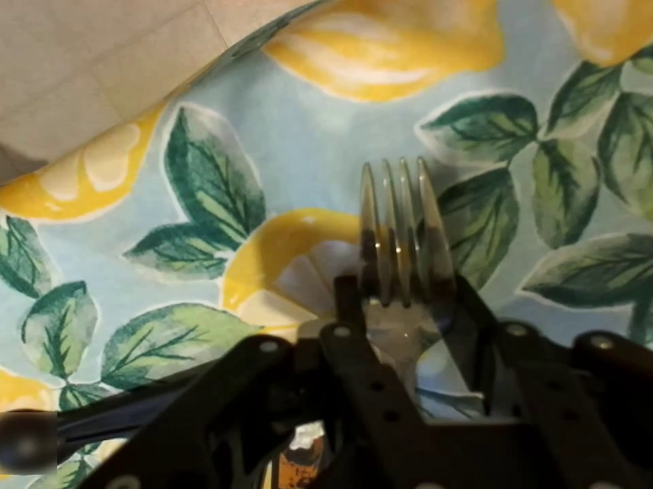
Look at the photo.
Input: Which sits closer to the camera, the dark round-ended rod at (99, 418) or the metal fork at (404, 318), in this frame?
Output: metal fork
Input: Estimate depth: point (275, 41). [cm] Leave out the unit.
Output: 14.4
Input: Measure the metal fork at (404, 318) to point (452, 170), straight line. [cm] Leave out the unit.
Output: 4.8
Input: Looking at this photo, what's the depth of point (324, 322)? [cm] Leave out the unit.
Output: 17.0
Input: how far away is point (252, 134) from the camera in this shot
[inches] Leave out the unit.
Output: 5.8
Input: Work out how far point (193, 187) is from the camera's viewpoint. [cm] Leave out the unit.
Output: 15.4
